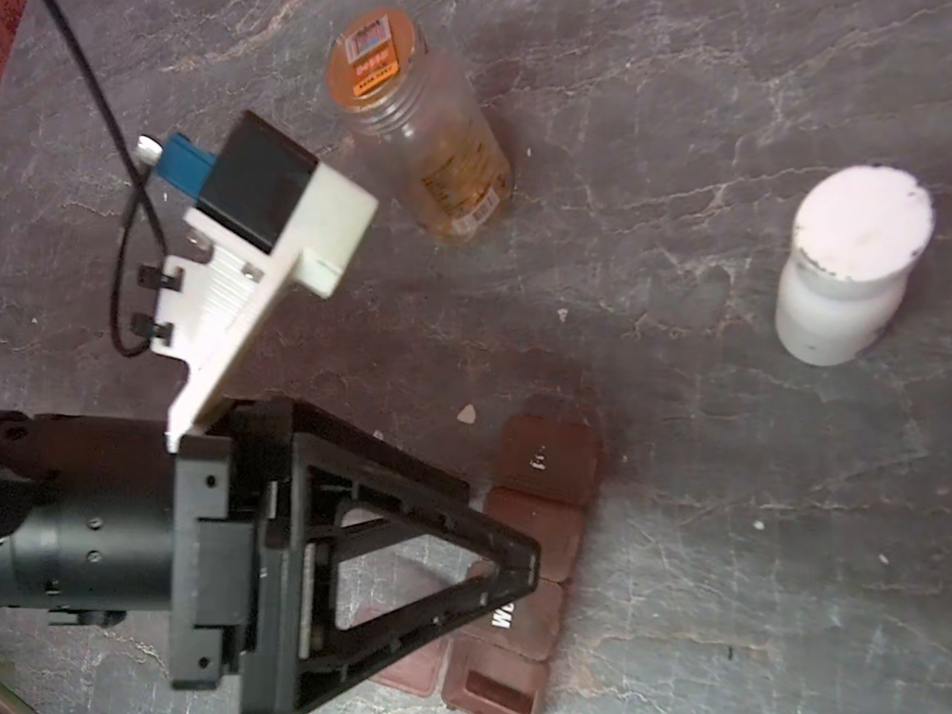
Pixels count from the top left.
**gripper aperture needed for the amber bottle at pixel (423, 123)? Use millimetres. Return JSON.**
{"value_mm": 47}

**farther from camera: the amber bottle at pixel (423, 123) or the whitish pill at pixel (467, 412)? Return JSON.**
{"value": "whitish pill"}

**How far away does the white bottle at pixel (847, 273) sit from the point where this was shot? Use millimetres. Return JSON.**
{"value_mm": 173}

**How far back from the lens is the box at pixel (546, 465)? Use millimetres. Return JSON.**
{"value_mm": 252}

